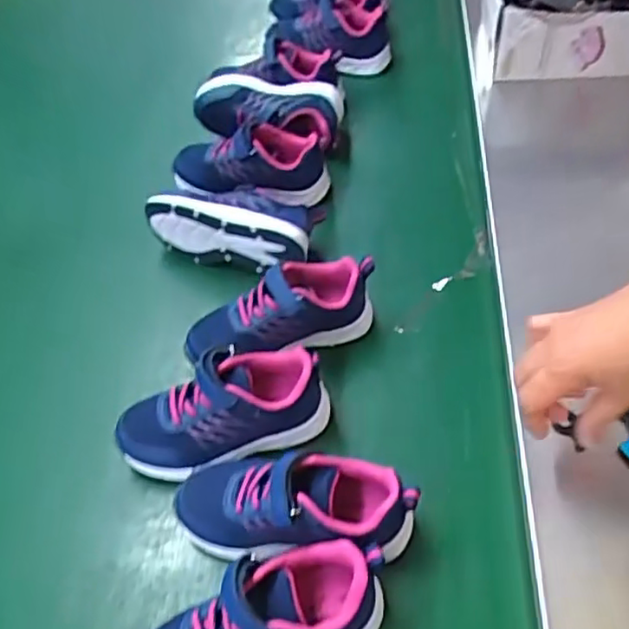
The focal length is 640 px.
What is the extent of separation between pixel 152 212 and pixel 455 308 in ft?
1.025

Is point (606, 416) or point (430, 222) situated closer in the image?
point (606, 416)

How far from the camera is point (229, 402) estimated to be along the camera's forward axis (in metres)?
0.484

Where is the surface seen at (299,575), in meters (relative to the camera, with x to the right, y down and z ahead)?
(-0.010, 0.180, 0.426)

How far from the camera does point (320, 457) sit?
1.438ft

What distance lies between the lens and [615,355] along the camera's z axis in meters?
0.381

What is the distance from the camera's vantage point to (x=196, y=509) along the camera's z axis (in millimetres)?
452

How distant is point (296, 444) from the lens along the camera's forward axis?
20.56 inches

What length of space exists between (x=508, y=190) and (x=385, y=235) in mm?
247

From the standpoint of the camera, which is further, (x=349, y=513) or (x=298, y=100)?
(x=298, y=100)

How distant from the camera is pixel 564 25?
76.1 cm

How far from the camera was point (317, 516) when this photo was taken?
16.43 inches

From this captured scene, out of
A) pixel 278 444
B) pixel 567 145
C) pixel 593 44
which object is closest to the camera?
pixel 278 444

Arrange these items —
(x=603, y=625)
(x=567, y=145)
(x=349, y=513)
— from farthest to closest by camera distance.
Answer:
(x=567, y=145) > (x=603, y=625) > (x=349, y=513)

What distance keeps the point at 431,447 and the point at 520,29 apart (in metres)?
0.519

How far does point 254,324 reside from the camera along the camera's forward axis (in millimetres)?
552

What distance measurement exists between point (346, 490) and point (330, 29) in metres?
0.650

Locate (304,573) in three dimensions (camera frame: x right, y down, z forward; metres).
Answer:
(-0.007, 0.178, 0.425)

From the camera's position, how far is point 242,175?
70.5cm

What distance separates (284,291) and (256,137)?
0.227m

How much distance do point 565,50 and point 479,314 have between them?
37.5 centimetres

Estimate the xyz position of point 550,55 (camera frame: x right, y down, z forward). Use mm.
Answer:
(281, -306, 787)
